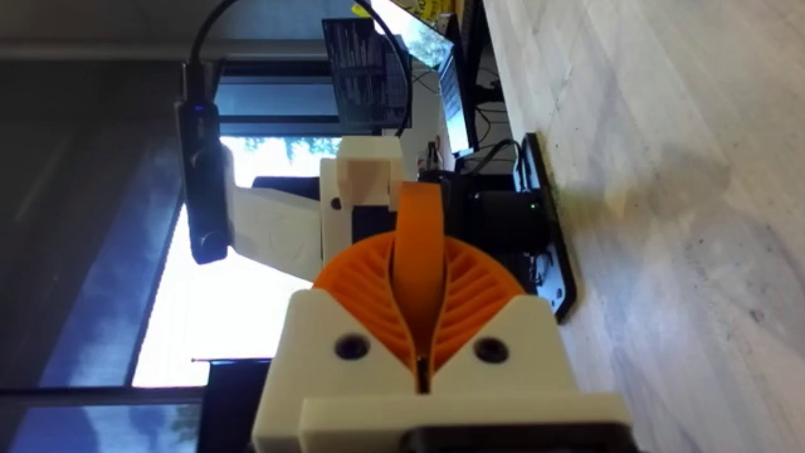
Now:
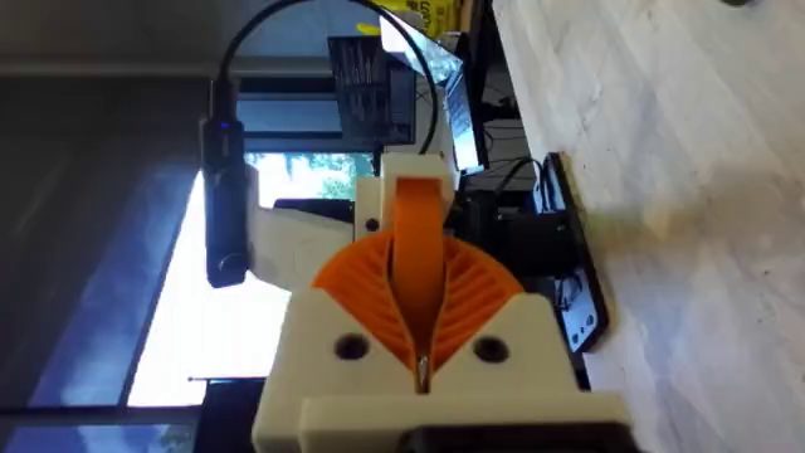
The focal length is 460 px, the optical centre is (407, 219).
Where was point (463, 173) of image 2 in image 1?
[456, 156]
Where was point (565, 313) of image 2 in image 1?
[539, 289]
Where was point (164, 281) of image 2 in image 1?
[164, 264]
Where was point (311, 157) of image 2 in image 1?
[311, 142]
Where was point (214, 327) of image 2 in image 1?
[216, 310]
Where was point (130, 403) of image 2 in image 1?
[135, 384]
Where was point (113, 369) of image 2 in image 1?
[117, 351]
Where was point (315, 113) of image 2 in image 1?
[312, 97]
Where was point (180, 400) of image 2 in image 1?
[185, 381]
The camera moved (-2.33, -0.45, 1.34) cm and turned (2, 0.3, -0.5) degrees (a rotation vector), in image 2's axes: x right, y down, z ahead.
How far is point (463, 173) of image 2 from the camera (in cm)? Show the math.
Same point in image 1: (456, 156)
Lens distortion: small
Without the rotation = (456, 156) rotated by (-2, -0.3, 0.5) degrees = (454, 173)
Disparity in x = 454 − 463 = -9 px, too small to triangulate
Estimated depth ≈ 112.3 cm
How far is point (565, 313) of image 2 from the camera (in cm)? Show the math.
Same point in image 1: (539, 289)
Lens distortion: small
Without the rotation = (539, 289) rotated by (-2, -0.3, 0.5) degrees = (536, 307)
Disparity in x = 536 − 565 = -29 px
Pixels from centre = 536 − 407 = 129 px
Depth = (focal length × move right − pixels from centre × move ahead) ÷ disparity = (460 × (-2.33) − 129 × 1.34) ÷ (-29) = (-1071.8 − 172.86) ÷ (-29) = -1244.66 ÷ (-29) = 42.9 cm
